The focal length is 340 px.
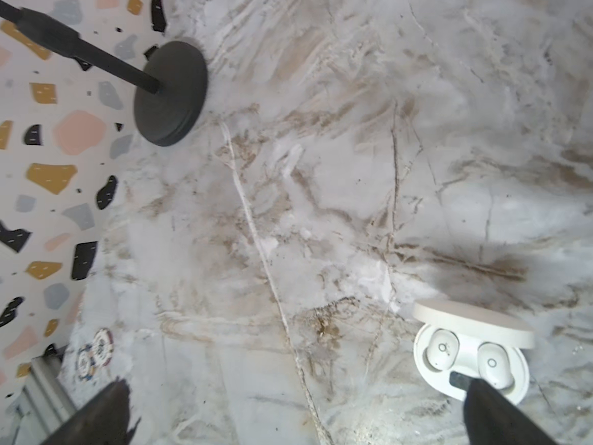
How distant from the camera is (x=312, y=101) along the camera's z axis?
294 mm

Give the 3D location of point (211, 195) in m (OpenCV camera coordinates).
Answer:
(-0.087, -0.027, 0.347)

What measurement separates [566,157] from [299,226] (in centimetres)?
18.5

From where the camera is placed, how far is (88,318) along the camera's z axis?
44.1cm

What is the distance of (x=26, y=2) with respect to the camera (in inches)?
14.37

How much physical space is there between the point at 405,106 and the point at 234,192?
6.74 inches

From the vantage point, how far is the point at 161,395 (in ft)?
1.164

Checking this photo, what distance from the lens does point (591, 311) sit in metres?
0.186

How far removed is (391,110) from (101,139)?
40.8cm

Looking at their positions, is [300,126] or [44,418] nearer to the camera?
[300,126]

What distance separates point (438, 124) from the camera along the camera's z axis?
9.30 inches

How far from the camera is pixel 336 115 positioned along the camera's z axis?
0.919 ft

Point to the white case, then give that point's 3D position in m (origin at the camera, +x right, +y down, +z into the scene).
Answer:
(476, 320), at (0.089, 0.045, 0.169)

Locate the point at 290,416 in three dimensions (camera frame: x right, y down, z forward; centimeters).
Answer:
(-0.5, 14.1, 27.5)

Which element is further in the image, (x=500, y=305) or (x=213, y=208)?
(x=213, y=208)

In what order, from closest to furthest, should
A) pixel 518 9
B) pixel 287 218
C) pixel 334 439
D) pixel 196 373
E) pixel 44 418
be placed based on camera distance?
1. pixel 518 9
2. pixel 334 439
3. pixel 287 218
4. pixel 196 373
5. pixel 44 418

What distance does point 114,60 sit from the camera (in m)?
0.332

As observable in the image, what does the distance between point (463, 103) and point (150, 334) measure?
36.1 centimetres
